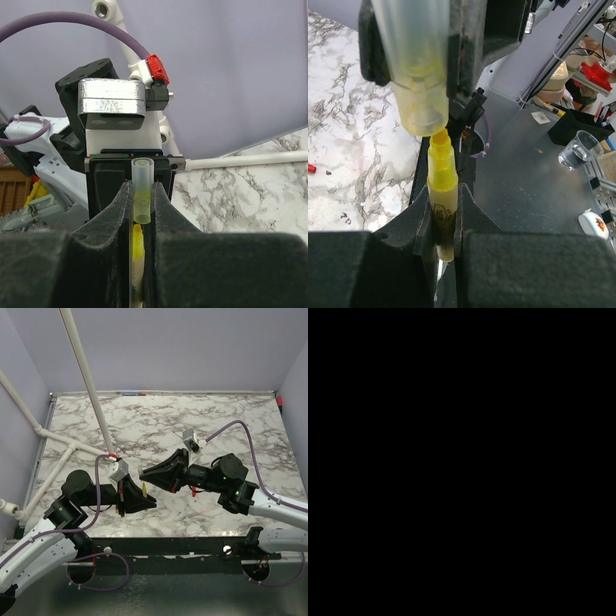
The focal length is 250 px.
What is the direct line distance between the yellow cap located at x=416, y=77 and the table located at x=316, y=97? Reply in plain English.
Between the yellow cap located at x=416, y=77 and the table located at x=316, y=97, the distance is 524 mm.

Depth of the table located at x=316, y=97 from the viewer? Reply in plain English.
The distance from the camera to the table located at x=316, y=97 comes out to 484 mm.

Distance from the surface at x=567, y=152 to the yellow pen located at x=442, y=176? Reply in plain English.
The Euclidean distance from the yellow pen located at x=442, y=176 to the surface at x=567, y=152 measures 702 mm.

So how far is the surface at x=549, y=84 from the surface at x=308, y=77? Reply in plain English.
The surface at x=308, y=77 lies at a distance from the surface at x=549, y=84 of about 662 mm.

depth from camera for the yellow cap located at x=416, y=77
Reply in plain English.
The yellow cap located at x=416, y=77 appears at a camera distance of 49 mm.

